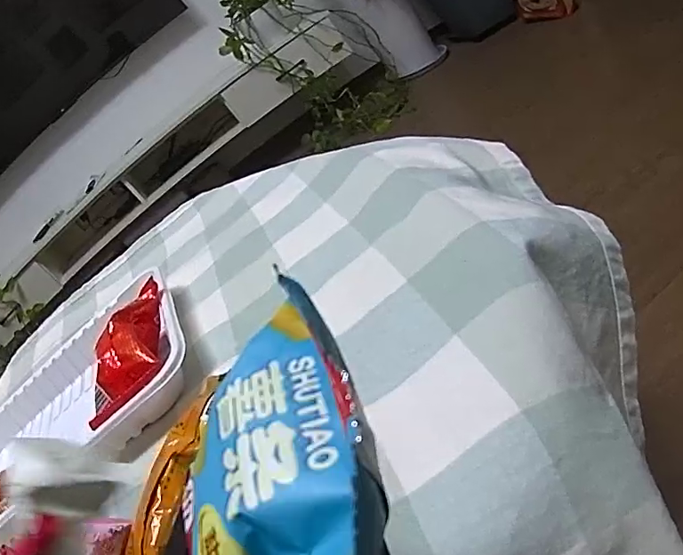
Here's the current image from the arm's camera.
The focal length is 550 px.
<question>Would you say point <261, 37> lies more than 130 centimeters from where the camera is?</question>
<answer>yes</answer>
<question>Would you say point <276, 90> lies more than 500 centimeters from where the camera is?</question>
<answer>no</answer>
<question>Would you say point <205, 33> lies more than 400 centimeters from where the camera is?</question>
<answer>no</answer>
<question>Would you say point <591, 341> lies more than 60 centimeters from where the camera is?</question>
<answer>no</answer>
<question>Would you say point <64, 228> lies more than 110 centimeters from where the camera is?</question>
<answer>yes</answer>
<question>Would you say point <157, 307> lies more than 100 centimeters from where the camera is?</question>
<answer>no</answer>
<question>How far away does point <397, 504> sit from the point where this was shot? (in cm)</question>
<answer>19</answer>
